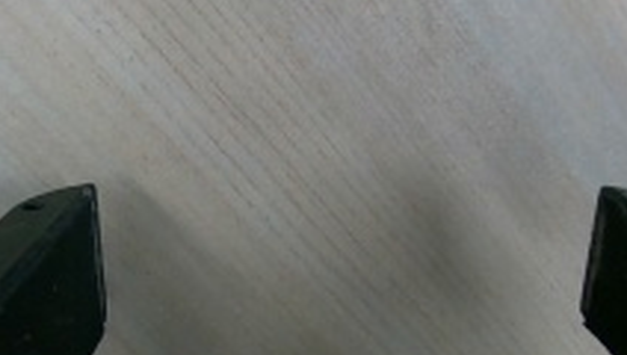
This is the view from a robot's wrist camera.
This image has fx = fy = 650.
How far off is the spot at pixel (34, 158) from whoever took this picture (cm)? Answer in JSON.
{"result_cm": 10.2}
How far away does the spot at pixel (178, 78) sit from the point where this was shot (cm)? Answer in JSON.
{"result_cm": 10.5}
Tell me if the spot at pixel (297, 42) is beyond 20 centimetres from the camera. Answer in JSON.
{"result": false}
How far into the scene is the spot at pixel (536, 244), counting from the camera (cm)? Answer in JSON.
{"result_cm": 12.6}
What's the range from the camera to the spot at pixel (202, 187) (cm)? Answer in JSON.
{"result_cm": 10.9}
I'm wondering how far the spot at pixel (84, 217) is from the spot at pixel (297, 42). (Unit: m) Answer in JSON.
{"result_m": 0.048}
